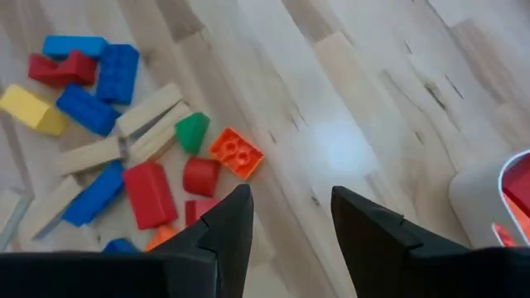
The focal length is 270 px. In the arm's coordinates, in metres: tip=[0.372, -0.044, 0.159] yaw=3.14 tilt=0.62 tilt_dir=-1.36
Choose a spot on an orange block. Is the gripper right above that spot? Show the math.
Orange block: pixel (236, 153)
Spot straight below the gripper: (305, 209)
Error right in the picture ≈ -0.064 m
Error up in the picture ≈ 0.052 m
Picture right, in the arm's axes = (cos(yaw), sin(yaw)) = (cos(3.14), sin(3.14)) = (-1.000, 0.002)
Picture up, in the arm's axes = (-sin(yaw), cos(yaw)) = (-0.002, -1.000)
Move = error right · picture right + error up · picture up = -0.064 · (-1.000, 0.002) + 0.052 · (-0.002, -1.000) = (0.064, -0.052) m
Goal = tip + move = (0.372, -0.044) + (0.064, -0.052) = (0.436, -0.096) m
Length of the move = √(0.064² + (-0.052)²) = 0.082 m
Lined up (within 0.02 m)? 0.082 ≥ 0.02, so no
